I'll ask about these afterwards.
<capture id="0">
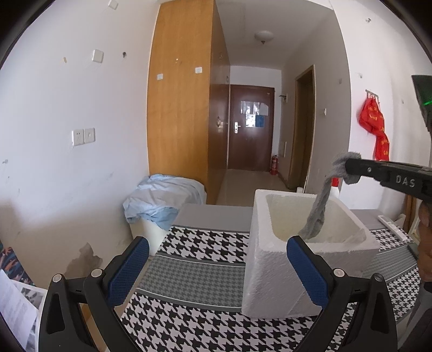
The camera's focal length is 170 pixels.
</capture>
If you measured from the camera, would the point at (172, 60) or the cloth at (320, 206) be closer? cloth at (320, 206)
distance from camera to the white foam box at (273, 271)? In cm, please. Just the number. 16.0
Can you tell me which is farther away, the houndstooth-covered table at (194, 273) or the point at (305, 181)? point at (305, 181)
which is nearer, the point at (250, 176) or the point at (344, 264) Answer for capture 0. point at (344, 264)
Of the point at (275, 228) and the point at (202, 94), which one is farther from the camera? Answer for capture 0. point at (202, 94)
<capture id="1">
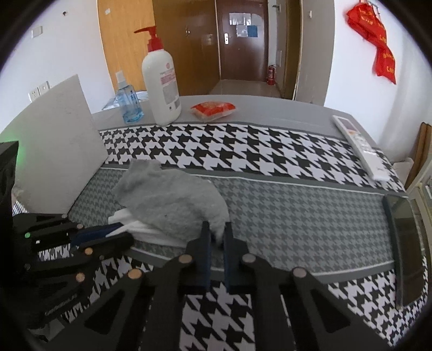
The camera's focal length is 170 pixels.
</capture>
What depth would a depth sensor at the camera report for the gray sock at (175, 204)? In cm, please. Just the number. 15.4
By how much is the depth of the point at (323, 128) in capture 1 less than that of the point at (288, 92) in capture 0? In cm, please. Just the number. 245.9
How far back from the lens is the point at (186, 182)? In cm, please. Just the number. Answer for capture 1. 17.4
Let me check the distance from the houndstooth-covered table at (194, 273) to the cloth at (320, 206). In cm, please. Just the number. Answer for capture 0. 26.8
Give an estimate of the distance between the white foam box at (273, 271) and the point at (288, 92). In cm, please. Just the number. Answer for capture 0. 354.0
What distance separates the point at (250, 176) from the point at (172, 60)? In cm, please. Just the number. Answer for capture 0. 276.3
